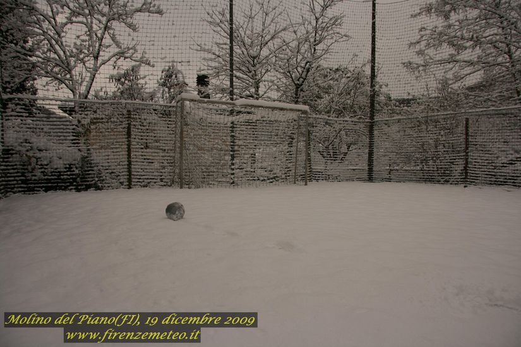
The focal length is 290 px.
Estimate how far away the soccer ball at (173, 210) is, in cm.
330.7
